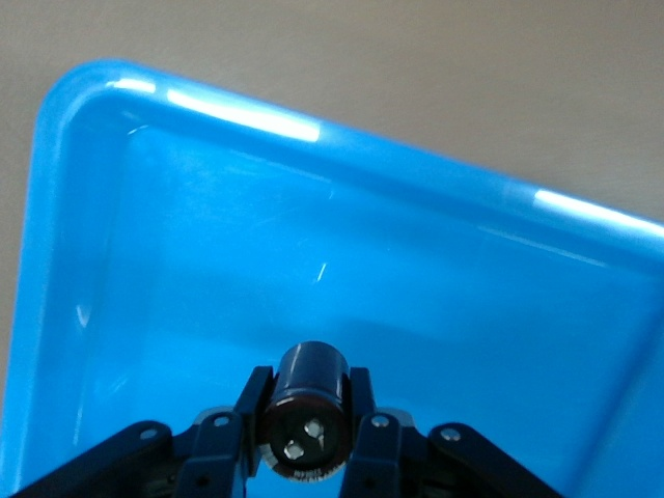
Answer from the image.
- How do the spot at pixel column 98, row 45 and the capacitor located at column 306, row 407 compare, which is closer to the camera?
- Between the capacitor located at column 306, row 407 and the spot at pixel column 98, row 45, the nearer to the camera turns out to be the capacitor located at column 306, row 407.
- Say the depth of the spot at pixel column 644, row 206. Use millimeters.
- The range from the camera to the spot at pixel column 644, row 206 is 192 millimeters.
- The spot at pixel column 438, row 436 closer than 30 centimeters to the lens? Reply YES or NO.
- YES.
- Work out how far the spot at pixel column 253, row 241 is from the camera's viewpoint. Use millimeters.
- Relative to the camera, the spot at pixel column 253, row 241 sits at a depth of 203 millimeters.
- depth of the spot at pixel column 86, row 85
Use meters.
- The camera sees the spot at pixel column 86, row 85 at a depth of 0.16 meters.
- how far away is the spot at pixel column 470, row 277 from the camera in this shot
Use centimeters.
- The spot at pixel column 470, row 277 appears at a camera distance of 20 centimeters.
